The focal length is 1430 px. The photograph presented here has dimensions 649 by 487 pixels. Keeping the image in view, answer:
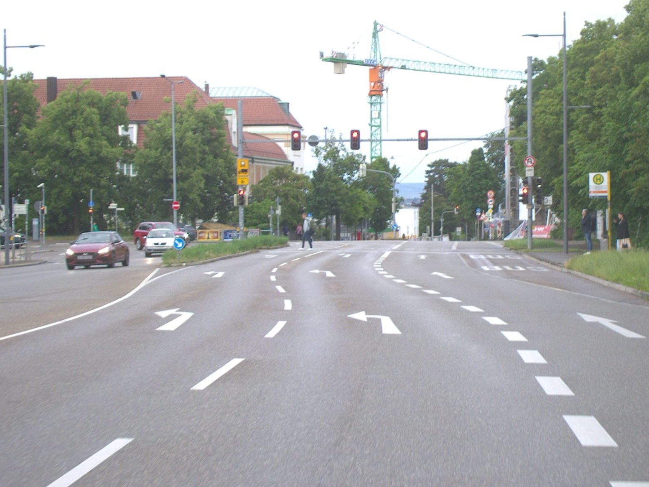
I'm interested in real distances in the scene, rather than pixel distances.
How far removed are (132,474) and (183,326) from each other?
11901 millimetres

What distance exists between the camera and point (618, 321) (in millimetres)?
23083

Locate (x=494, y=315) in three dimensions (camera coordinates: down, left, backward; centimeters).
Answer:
(122, -289, -2434)

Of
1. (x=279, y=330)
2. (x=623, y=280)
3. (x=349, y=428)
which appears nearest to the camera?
(x=349, y=428)

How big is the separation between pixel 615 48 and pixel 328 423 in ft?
216

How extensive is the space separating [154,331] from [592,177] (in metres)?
53.0

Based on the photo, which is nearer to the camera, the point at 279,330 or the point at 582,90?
the point at 279,330

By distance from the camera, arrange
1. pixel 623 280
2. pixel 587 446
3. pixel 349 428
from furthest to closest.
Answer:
pixel 623 280 → pixel 349 428 → pixel 587 446

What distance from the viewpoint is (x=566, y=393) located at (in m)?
13.5

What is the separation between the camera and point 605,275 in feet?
129

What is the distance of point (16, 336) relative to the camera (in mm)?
19254

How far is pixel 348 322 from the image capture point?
871 inches

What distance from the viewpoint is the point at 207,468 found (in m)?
9.12

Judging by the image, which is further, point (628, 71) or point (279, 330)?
point (628, 71)

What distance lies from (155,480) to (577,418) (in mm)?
4337

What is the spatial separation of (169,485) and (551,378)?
23.2 feet

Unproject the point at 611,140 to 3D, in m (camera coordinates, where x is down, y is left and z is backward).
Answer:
(-5.10, -14.34, -71.37)

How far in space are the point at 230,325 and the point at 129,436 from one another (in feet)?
34.7

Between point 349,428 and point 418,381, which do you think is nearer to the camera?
point 349,428

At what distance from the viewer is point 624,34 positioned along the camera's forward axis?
76.1 metres

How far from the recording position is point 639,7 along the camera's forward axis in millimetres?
74696

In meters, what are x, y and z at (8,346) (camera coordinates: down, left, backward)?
(1.25, 3.85, -17.55)

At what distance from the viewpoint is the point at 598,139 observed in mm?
64028
